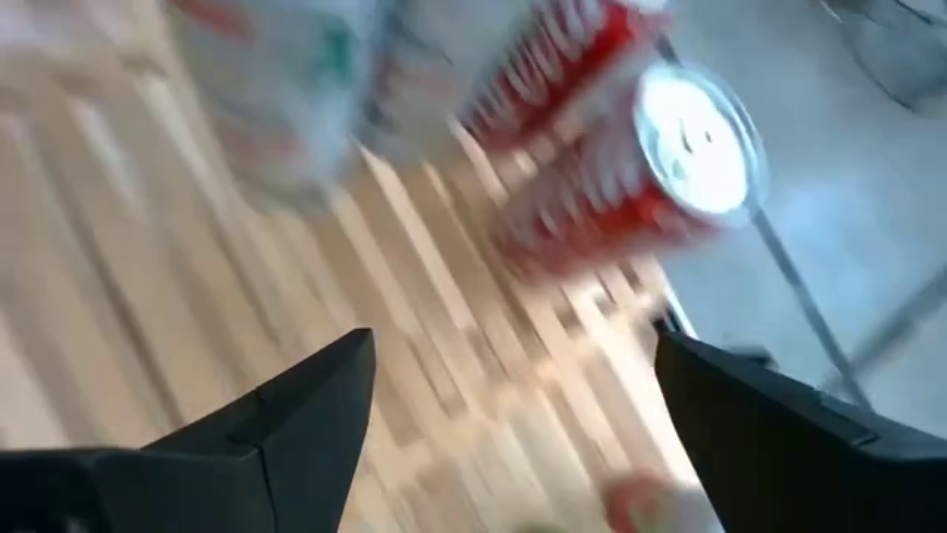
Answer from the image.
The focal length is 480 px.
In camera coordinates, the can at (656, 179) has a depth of 6.0 inches.
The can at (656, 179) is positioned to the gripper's right.
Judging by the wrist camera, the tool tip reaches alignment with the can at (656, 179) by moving up.
